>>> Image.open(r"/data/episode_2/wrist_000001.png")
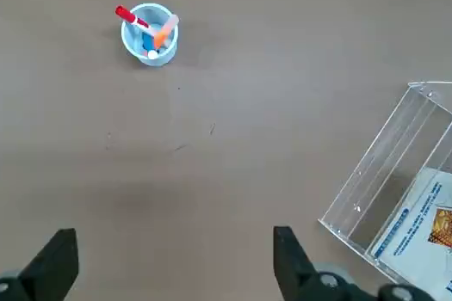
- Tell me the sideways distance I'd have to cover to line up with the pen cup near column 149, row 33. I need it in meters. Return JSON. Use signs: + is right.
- {"right_m": -0.072}
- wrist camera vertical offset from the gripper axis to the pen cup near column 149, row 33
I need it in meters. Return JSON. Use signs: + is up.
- {"up_m": 0.139}
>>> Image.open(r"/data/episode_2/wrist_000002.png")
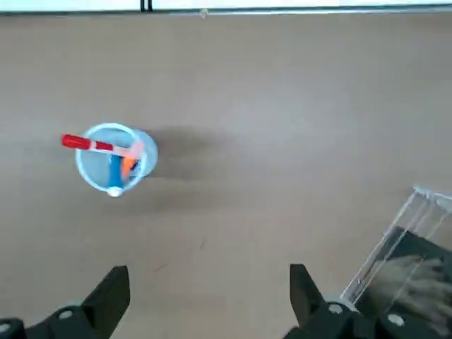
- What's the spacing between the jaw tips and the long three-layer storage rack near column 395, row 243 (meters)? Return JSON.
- {"answer_m": 0.435}
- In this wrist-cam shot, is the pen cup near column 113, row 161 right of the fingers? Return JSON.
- {"answer": false}
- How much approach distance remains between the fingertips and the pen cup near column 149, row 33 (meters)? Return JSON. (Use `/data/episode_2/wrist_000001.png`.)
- {"answer_m": 0.417}
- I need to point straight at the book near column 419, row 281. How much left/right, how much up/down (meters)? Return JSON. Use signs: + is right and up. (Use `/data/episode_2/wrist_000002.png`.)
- {"right_m": 0.293, "up_m": -0.138}
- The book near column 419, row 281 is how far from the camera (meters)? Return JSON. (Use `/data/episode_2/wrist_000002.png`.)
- {"answer_m": 0.403}
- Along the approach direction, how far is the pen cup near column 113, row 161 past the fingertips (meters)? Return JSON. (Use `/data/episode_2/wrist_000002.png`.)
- {"answer_m": 0.234}
